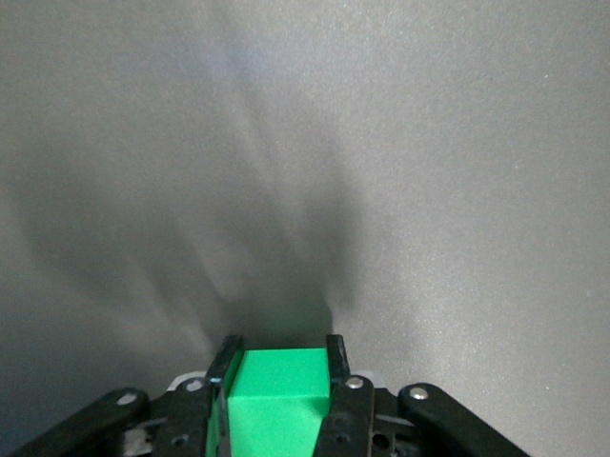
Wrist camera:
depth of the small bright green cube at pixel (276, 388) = 124 mm
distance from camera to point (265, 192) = 147 mm
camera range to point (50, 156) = 145 mm
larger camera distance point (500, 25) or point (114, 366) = Point (114, 366)
